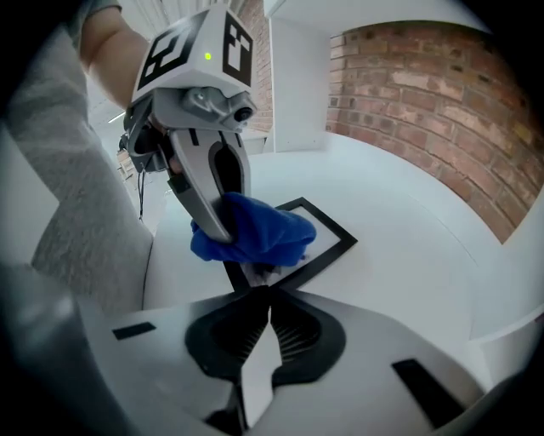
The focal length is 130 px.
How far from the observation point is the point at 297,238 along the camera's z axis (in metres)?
0.120

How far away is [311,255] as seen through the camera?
6.09 inches

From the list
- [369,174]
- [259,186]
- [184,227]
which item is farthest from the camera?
[369,174]

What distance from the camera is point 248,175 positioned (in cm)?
14.6

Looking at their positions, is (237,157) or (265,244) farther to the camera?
(237,157)

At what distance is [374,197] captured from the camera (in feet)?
0.809

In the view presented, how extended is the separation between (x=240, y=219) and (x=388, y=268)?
20.2 cm

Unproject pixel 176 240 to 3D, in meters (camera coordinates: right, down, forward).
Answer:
(-0.151, 0.029, 0.175)

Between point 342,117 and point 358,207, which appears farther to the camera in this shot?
point 342,117

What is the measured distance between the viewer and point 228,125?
11.4 centimetres

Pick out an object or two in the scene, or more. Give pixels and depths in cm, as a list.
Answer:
- cloth (254,232): 11.7 cm

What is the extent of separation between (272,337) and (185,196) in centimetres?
15.2

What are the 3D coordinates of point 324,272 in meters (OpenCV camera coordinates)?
(0.062, 0.060, 0.139)

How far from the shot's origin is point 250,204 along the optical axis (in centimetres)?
11.1

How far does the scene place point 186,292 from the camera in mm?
123

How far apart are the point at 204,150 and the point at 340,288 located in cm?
20.0

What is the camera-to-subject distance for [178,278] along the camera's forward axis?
0.441ft

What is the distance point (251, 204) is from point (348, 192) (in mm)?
249
